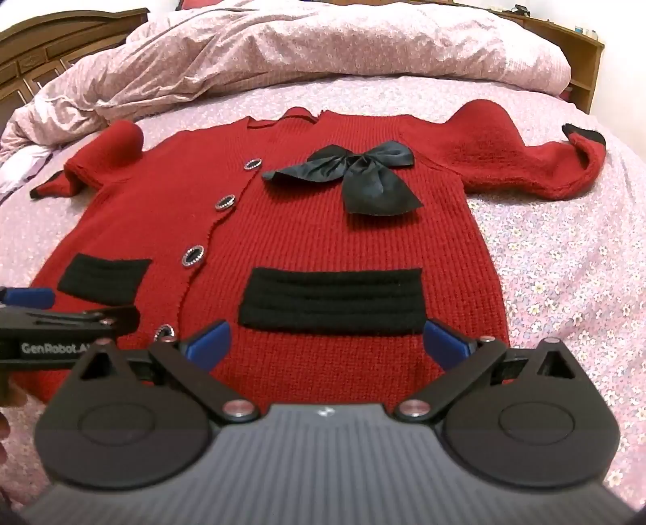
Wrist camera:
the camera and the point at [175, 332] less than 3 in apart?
no
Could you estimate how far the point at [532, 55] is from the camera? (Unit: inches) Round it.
about 22 in
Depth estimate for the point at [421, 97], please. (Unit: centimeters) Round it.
about 51 cm
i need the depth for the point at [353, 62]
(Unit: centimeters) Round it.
about 60 cm
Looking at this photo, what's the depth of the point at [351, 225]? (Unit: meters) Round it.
about 0.24 m
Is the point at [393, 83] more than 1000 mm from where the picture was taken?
no
